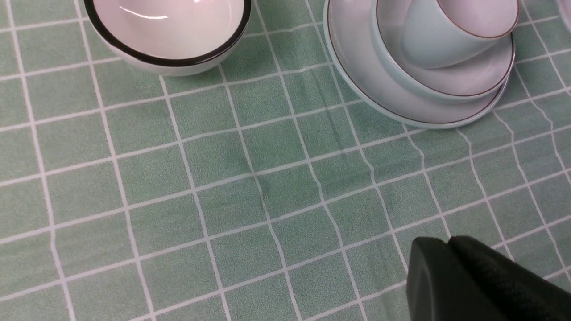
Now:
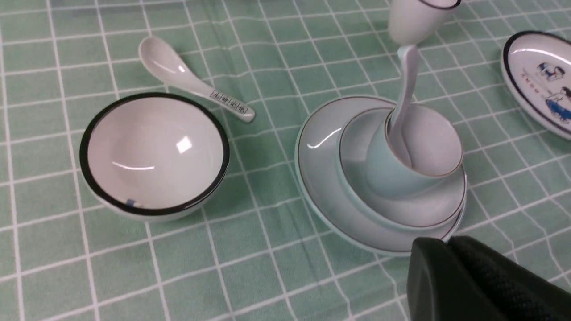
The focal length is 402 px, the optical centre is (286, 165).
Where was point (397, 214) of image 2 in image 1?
[434, 83]
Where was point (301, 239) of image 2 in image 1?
[327, 107]
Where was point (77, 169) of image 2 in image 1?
[84, 18]
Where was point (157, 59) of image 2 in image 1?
out of view
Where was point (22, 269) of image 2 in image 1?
[35, 118]
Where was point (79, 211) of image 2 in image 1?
[89, 63]
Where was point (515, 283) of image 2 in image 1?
on the gripper
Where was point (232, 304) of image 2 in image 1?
[253, 165]
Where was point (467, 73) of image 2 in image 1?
out of view
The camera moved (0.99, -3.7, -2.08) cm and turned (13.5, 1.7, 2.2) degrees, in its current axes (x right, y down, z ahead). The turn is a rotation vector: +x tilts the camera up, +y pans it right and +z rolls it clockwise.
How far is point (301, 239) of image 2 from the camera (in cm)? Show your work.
Match in image 1: (327, 107)
Lens distortion: small
Corrected for the turn = (327, 107) rotated by (-13.5, -1.7, -2.2) degrees = (314, 201)
Parallax in y = 201 − 239 = -38 px
Pixels from centre = 201 − 165 = 36 px
Depth = (focal length × move down − pixels from centre × move ahead) ÷ parallax = (402 × (-3.7) − 36 × (-2.08)) ÷ (-38) = (-1487.4 − (-74.88)) ÷ (-38) = -1412.52 ÷ (-38) = 37.2 cm
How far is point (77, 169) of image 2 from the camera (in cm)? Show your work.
Match in image 1: (84, 18)
Lens distortion: small
Corrected for the turn = (84, 18) rotated by (-13.5, -1.7, -2.2) degrees = (77, 125)
Parallax in y = 125 − 169 = -44 px
Pixels from centre = 125 − 165 = -40 px
Depth = (focal length × move down − pixels from centre × move ahead) ÷ parallax = (402 × (-3.7) − (-40) × (-2.08)) ÷ (-44) = (-1487.4 − 83.2) ÷ (-44) = -1570.6 ÷ (-44) = 35.7 cm
